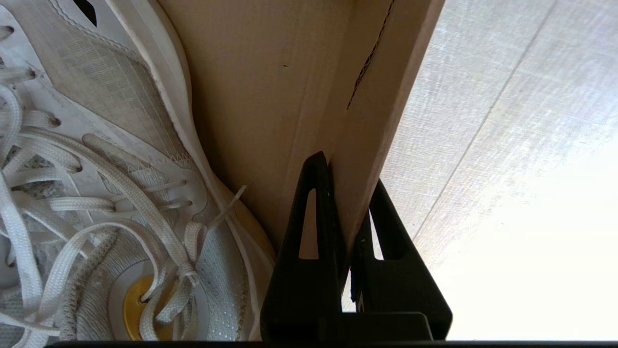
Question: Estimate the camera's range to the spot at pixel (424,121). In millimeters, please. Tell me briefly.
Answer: The spot at pixel (424,121) lies at roughly 268mm from the camera.

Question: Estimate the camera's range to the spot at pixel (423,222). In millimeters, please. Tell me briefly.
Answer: The spot at pixel (423,222) lies at roughly 330mm from the camera.

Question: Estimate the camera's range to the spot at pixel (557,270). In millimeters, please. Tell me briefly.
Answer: The spot at pixel (557,270) lies at roughly 389mm from the camera.

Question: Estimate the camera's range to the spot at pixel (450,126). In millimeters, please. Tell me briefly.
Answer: The spot at pixel (450,126) lies at roughly 272mm from the camera.

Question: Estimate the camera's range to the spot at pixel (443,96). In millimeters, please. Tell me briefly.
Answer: The spot at pixel (443,96) lies at roughly 258mm from the camera.

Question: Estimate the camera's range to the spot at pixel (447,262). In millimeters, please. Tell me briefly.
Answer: The spot at pixel (447,262) lies at roughly 367mm from the camera.

